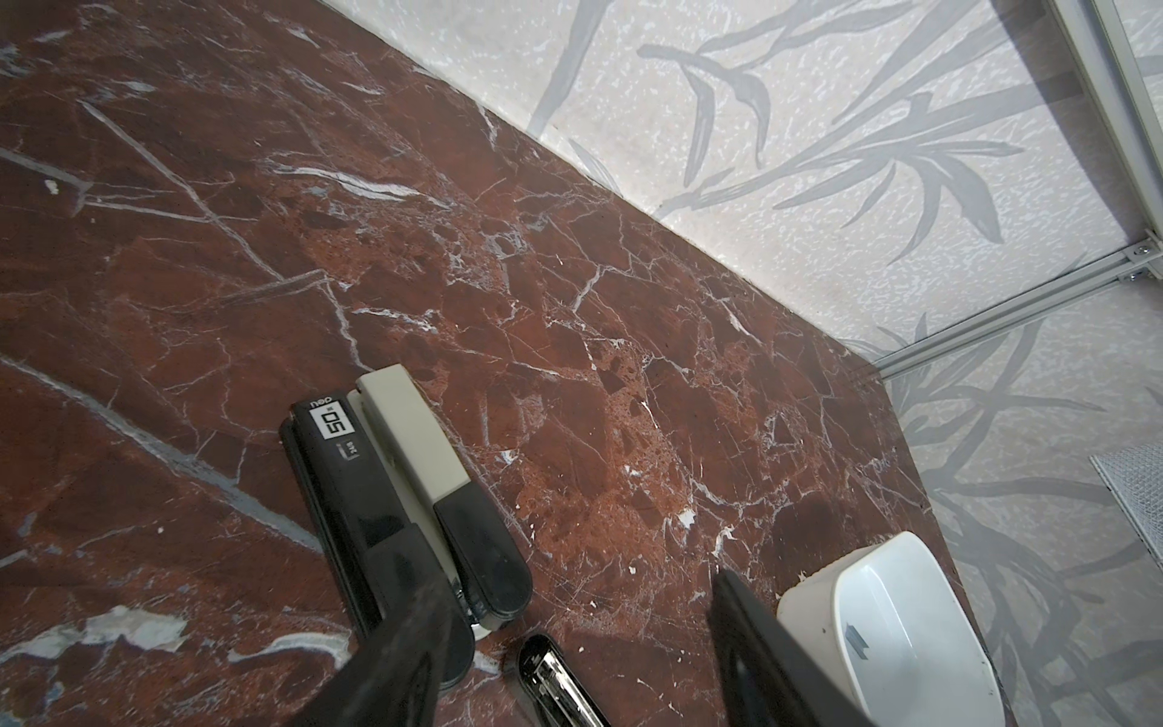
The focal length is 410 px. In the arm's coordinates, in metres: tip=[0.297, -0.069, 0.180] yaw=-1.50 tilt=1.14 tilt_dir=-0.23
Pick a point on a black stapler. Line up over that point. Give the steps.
Black stapler: at (409, 523)
Going straight down, the gripper lands at: (396, 631)
Gap right in the picture ~ -0.015 m, after correcting for the viewing angle (in raw pixels, the point is right of the landing spot)
Gap up in the picture ~ 0.038 m
Picture right, in the arm's axes = (cos(yaw), sin(yaw)) = (cos(-1.50), sin(-1.50)) = (0.071, -0.997)
Picture up, in the arm's axes = (-sin(yaw), cos(yaw)) = (0.997, 0.071)
Move = gap right * picture right + gap up * picture up = -0.015 * (0.071, -0.997) + 0.038 * (0.997, 0.071) = (0.037, 0.018) m
Target = tip + move = (0.297, -0.069) + (0.037, 0.018) = (0.334, -0.051) m
Length of the move = sqrt(0.037**2 + 0.018**2) = 0.041 m
Lined up already (within 0.02 m)? 0.041 >= 0.02, so no
